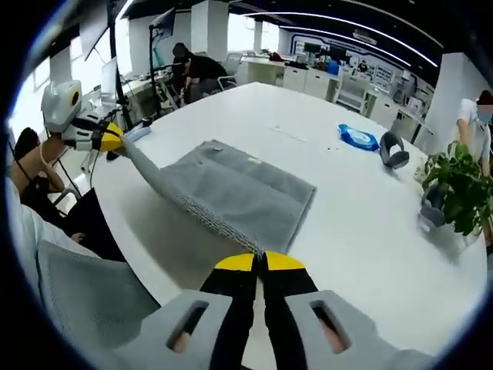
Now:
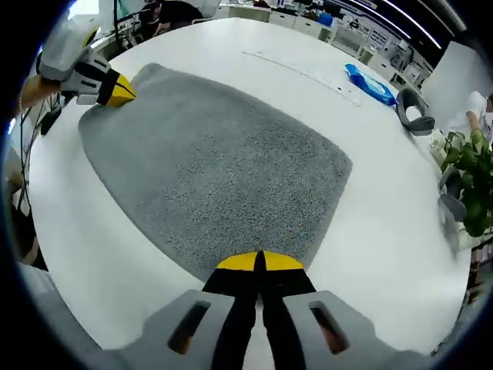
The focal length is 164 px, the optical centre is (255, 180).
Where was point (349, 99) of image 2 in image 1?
[337, 155]
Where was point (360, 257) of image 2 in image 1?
[330, 240]
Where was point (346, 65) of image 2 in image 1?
[339, 125]
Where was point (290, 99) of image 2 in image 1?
[293, 162]
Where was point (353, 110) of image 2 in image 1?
[335, 163]
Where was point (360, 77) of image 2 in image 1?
[348, 134]
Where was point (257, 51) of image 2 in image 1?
[275, 125]
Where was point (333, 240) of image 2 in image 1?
[312, 230]
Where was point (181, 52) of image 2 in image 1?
[225, 124]
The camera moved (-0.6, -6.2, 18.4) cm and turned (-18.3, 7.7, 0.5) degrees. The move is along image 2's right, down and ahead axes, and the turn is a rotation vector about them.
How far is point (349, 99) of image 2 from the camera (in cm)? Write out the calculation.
In image 1: (337, 155)
Lens distortion: too large to triangulate
Depth ≈ 27.0 cm
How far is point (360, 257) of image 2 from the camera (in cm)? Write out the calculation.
In image 1: (330, 240)
Lens distortion: too large to triangulate
Depth ≈ 13.6 cm
